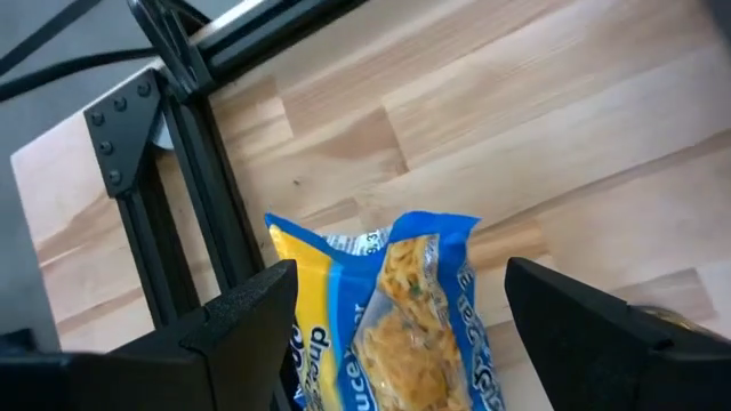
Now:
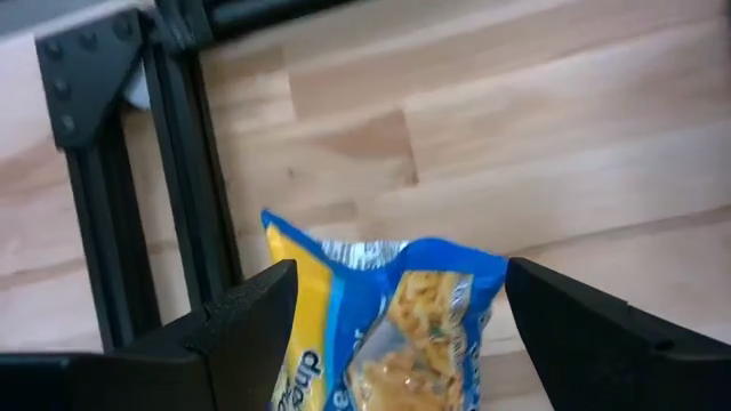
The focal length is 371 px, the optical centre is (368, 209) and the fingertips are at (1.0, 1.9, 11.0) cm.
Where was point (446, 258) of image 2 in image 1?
[421, 226]
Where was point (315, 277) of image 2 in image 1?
[316, 267]
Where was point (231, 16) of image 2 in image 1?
[226, 59]
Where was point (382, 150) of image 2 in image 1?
[370, 147]
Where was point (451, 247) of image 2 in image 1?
[427, 215]
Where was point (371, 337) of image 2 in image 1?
[368, 308]
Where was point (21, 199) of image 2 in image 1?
[89, 245]
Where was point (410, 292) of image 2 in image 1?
[393, 261]
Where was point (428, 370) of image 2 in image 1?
[417, 327]
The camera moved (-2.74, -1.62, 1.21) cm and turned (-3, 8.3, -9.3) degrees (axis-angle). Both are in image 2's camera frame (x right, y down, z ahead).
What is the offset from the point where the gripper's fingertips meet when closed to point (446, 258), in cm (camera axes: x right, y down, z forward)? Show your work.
Same point in image 1: (421, 226)
Lens distortion: small
Without the rotation = (421, 226) rotated by (3, -8.3, 9.3) degrees = (365, 210)
Parallax in x = 365 − 446 = -81 px
Pixels from centre = 365 − 368 = -3 px
Depth = (focal length × move right − pixels from centre × move ahead) / parallax = (371 × (-2.74) − (-3) × 1.21) / (-81) = (-1016.54 − (-3.63)) / (-81) = -1012.91 / (-81) = 12.5 cm
Right of the camera = (x − centre x) × depth / focal length = (446 − 368) × 12.5 / 371 = 2.6 cm
Down from the camera = (y − centre y) × depth / focal length = (258 − 209) × 12.5 / 371 = 1.7 cm
From the fingertips = (right, down, depth) − fingertips = (2.6, 1.7, 12.5) − (1.0, 1.9, 11.0) = (1.6, -0.2, 1.5) cm
If I closed now, would that point be between the fingertips? no
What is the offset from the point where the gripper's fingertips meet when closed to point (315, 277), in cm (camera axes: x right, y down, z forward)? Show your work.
Same point in image 1: (316, 267)
Lens distortion: small
Without the rotation = (316, 267) rotated by (3, -8.3, 9.3) degrees = (253, 235)
Parallax in x = 253 − 315 = -62 px
Pixels from centre = 253 − 368 = -115 px
Depth = (focal length × move right − pixels from centre × move ahead) / parallax = (371 × (-2.74) − (-115) × 1.21) / (-62) = (-1016.54 − (-139.15)) / (-62) = -877.39 / (-62) = 14.2 cm
Right of the camera = (x − centre x) × depth / focal length = (315 − 368) × 14.2 / 371 = -2.0 cm
Down from the camera = (y − centre y) × depth / focal length = (277 − 209) × 14.2 / 371 = 2.6 cm
From the fingertips = (right, down, depth) − fingertips = (-2.0, 2.6, 14.2) − (1.0, 1.9, 11.0) = (-3.0, 0.7, 3.2) cm
If I closed now, would that point be between the fingertips? no
